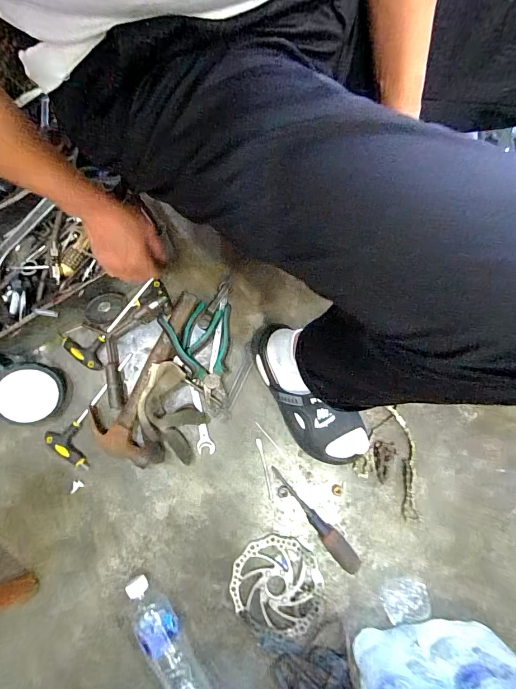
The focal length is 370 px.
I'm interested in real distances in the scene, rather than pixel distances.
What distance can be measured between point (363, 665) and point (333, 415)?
1.299ft

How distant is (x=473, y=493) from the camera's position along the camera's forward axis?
0.666m

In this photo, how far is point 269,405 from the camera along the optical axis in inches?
26.89

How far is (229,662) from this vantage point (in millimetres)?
603

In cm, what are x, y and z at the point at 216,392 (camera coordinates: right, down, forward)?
(-7.6, 8.9, 66.9)

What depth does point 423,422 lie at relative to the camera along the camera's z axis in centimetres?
67.8

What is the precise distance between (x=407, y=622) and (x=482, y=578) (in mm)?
155

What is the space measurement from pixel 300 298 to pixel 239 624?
57.8cm

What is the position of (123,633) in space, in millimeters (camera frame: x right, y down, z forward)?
(-224, 479, 607)

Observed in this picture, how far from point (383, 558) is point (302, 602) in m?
0.158

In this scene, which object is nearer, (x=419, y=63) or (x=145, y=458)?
(x=419, y=63)

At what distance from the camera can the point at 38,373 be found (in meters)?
0.622

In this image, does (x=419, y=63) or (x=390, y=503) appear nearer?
(x=419, y=63)

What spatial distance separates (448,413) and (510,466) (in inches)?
5.77

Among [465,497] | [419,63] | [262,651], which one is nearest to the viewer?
[419,63]

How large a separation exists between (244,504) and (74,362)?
0.405 m

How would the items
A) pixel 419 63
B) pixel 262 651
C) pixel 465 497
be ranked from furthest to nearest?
1. pixel 465 497
2. pixel 262 651
3. pixel 419 63

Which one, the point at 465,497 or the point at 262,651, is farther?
the point at 465,497

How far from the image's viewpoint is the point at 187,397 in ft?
2.229

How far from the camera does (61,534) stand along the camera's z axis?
0.633 metres

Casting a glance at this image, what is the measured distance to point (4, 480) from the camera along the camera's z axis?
0.644 metres

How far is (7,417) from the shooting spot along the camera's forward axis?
59.9 cm

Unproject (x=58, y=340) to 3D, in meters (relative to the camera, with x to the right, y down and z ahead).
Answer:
(-0.374, -0.007, 0.685)
